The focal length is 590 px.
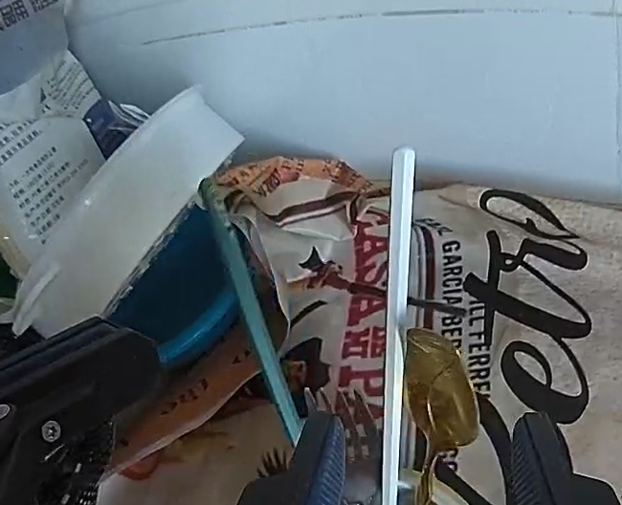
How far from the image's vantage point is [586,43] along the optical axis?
254mm

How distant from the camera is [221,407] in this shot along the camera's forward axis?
377 millimetres

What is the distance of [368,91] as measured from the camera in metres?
0.350

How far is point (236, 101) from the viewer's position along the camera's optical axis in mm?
413

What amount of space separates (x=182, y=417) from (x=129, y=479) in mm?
68

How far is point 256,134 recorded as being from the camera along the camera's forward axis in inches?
16.88

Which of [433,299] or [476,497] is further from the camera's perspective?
[433,299]

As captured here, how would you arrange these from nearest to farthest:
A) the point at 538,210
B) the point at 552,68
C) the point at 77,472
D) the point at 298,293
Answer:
the point at 552,68, the point at 538,210, the point at 77,472, the point at 298,293

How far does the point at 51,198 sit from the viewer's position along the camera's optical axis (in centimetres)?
31.8

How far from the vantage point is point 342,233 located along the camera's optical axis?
15.74 inches

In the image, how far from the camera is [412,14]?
11.63 inches

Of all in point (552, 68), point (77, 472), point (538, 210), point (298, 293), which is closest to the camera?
point (552, 68)

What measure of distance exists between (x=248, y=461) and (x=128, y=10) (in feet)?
1.042

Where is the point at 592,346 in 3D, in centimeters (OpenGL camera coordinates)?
(16.0, -5.4, -30.7)

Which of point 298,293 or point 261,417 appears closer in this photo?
point 261,417

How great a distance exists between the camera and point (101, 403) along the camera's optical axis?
0.132 m

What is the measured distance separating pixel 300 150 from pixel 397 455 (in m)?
0.265

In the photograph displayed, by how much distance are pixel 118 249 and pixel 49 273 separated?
0.040 metres

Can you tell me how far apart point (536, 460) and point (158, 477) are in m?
0.318

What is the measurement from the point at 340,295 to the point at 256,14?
19.4 centimetres

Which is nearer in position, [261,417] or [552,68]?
[552,68]

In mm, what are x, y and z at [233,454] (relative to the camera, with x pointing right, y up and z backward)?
(-51, -123, -350)

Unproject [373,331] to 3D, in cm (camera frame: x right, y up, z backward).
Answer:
(3.9, -5.0, -37.3)
